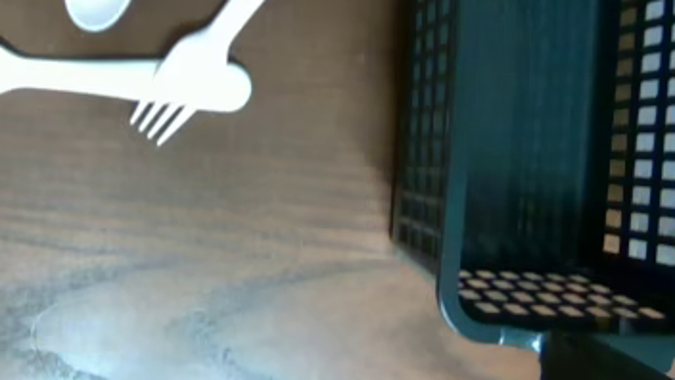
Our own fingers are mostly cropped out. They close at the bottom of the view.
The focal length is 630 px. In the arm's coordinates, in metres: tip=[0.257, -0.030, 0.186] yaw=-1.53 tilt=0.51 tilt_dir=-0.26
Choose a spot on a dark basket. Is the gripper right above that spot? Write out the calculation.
Dark basket: at (580, 144)
Spot straight below the gripper: (174, 227)
Gap right in the picture: about 0.206 m
Gap up in the picture: about 0.042 m
Picture right, in the arm's axes = (cos(yaw), sin(yaw)) = (cos(-1.53), sin(-1.53)) = (0.041, -0.999)
Picture up, in the arm's axes = (-sin(yaw), cos(yaw)) = (0.999, 0.041)
Move = gap right * picture right + gap up * picture up = 0.206 * (0.041, -0.999) + 0.042 * (0.999, 0.041) = (0.050, -0.204) m
New position = tip + move = (0.257, -0.030) + (0.050, -0.204) = (0.307, -0.234) m
Length of the move = sqrt(0.050^2 + (-0.204)^2) = 0.210 m
Lined up (within 0.02 m)? 0.210 >= 0.02, so no
